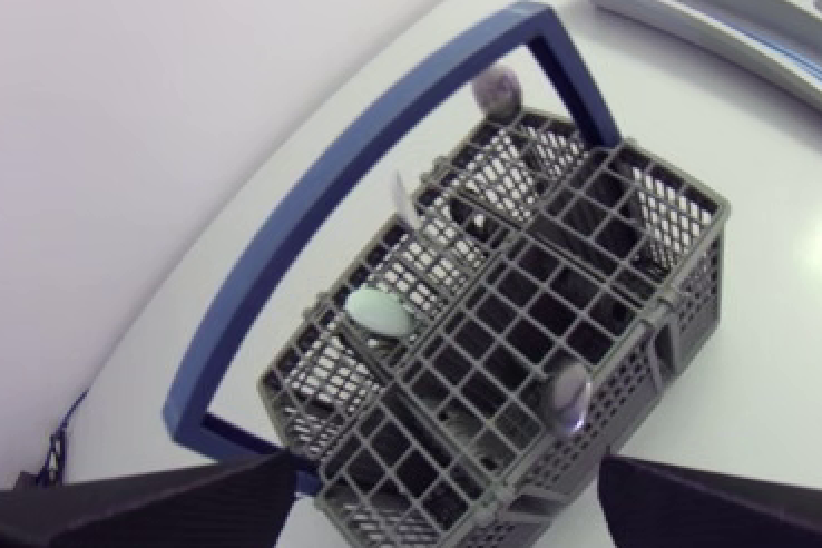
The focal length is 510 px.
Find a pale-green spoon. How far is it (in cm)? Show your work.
Position in the image: (379, 310)
Opposite edges: (355, 290), (402, 337)
Size in the image = sqrt((402 - 355)^2 + (337 - 290)^2) = 66 px
Physical size: about 3.0 cm
Depth = focal length * physical size / size in the image = 510 * 3.0 / 66 = 23.2 cm
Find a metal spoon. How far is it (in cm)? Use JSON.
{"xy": [569, 397], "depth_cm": 16.7}
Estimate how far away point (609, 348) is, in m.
0.187
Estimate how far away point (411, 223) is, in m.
0.245
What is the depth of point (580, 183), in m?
0.224
